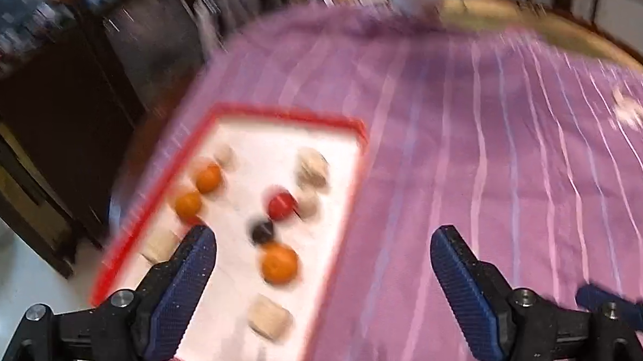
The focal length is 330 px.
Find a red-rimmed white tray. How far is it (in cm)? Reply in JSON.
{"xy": [221, 348], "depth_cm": 22.7}
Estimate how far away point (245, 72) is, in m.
0.48
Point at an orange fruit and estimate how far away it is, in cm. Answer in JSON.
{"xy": [278, 265], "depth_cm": 25.7}
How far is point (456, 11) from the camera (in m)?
0.71
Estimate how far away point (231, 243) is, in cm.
30.3
